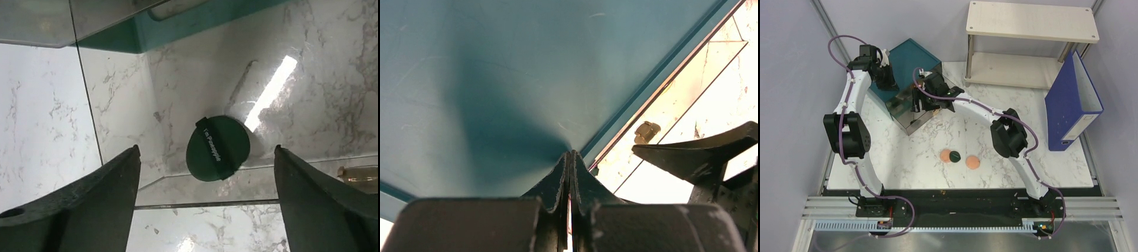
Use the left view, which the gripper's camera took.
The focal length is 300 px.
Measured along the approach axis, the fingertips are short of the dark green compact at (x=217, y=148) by 4.2 cm.
